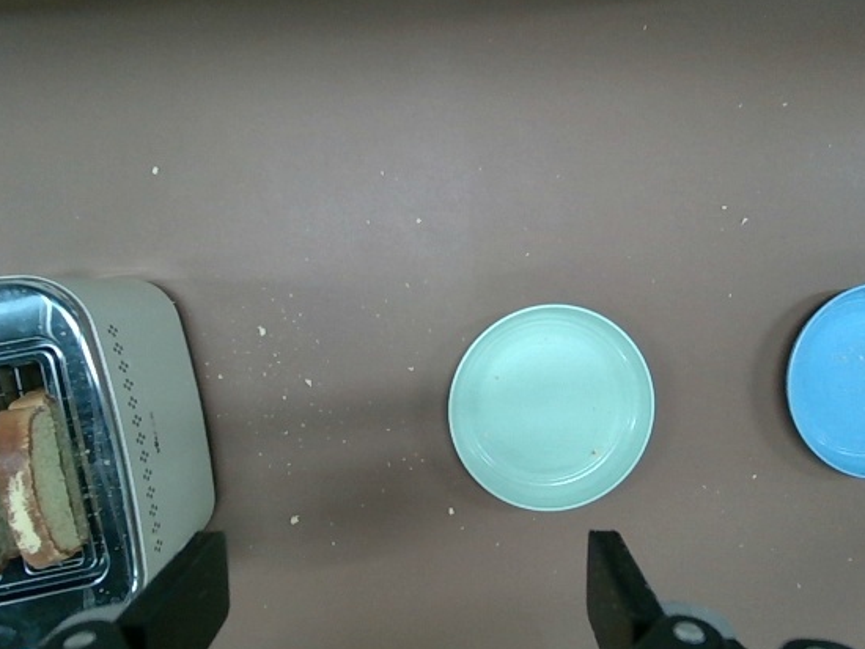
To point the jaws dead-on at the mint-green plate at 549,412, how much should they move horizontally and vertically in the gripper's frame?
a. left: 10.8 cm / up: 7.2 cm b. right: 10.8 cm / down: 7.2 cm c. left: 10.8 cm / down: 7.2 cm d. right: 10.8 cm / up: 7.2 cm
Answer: b
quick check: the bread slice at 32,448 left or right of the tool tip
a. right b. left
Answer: b
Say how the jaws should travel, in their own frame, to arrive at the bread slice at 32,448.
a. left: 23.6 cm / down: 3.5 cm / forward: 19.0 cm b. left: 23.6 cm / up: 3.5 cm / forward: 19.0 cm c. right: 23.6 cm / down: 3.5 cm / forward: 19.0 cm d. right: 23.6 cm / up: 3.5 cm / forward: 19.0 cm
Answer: a
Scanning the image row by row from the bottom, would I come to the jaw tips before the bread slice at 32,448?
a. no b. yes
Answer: b
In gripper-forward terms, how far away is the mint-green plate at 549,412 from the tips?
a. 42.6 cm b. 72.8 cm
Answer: a
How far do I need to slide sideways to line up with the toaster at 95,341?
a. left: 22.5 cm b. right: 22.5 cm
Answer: a
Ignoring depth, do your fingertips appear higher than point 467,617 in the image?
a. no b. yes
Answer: b
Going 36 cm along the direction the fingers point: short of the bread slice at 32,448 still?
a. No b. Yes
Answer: a
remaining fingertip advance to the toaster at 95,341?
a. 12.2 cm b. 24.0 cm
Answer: b
